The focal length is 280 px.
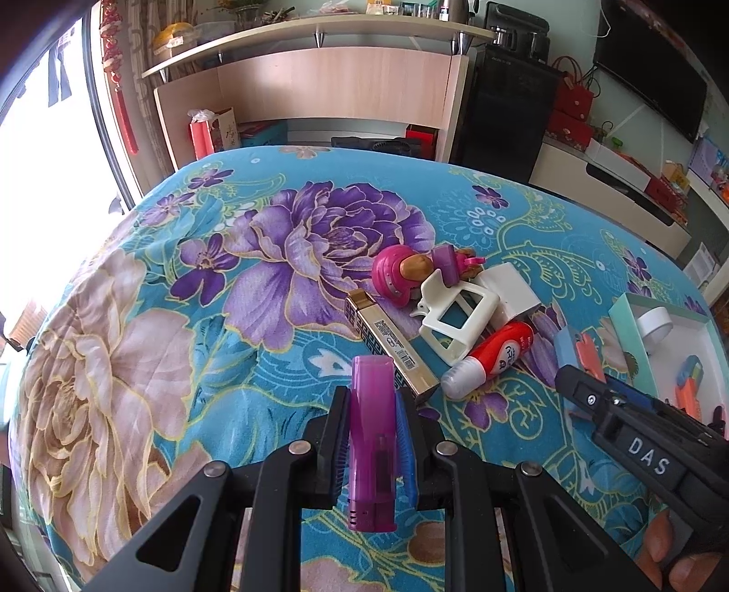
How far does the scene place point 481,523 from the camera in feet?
0.150

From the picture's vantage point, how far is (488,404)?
15.9 cm

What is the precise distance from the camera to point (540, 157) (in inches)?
36.42

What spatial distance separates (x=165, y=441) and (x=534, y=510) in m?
0.187

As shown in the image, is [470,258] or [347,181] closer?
[470,258]

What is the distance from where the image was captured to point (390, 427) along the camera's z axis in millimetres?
111

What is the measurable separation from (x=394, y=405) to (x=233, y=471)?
0.071 metres

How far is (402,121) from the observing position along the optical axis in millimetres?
1092

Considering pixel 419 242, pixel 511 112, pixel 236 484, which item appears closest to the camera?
pixel 236 484

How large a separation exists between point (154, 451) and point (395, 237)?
253mm

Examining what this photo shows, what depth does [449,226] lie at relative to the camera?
0.254 meters

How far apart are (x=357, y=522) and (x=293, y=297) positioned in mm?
153

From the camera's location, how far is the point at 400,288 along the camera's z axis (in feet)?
0.588

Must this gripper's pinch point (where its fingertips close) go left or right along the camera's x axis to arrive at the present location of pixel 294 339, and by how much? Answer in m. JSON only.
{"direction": "left", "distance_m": 0.049}

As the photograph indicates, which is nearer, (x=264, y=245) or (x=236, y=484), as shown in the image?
(x=236, y=484)

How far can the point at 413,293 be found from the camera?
183 mm

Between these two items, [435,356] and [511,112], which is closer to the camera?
[435,356]

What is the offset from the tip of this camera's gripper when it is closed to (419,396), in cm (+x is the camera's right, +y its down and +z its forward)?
(2.7, 0.5, 1.2)

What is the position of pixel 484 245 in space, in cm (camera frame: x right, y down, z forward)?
(10.8, -7.1, 24.2)

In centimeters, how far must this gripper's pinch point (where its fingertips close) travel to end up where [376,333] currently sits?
4.3

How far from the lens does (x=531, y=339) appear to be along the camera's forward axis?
16.9 centimetres

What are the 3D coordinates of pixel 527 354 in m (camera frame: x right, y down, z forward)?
(0.117, 0.025, 0.183)

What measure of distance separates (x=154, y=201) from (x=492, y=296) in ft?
1.380

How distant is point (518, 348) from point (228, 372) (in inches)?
7.39

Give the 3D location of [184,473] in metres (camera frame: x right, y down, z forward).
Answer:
(-0.108, 0.089, 0.120)

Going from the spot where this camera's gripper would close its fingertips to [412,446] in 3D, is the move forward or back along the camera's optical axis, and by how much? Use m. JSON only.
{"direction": "back", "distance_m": 0.054}

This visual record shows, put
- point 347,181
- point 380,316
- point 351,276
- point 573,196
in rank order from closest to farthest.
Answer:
point 380,316 < point 351,276 < point 347,181 < point 573,196
